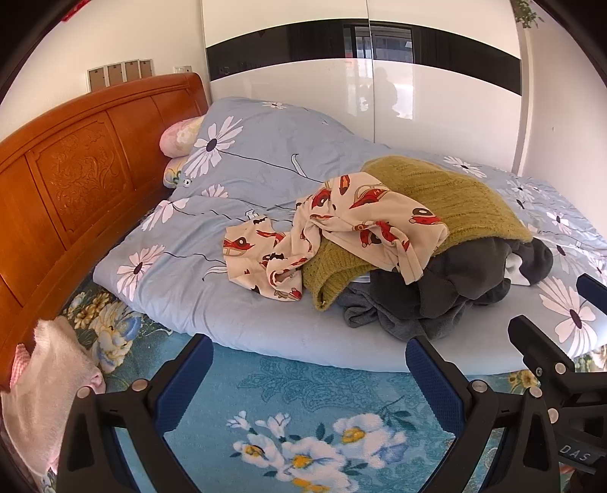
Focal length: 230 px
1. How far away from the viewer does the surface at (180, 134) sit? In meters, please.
0.724 meters
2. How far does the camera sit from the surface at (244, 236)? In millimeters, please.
500 millimeters
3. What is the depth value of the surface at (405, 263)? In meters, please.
0.231 meters
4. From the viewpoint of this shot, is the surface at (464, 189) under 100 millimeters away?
no
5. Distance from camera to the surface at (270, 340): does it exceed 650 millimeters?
no
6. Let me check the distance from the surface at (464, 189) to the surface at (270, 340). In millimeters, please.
365 millimeters
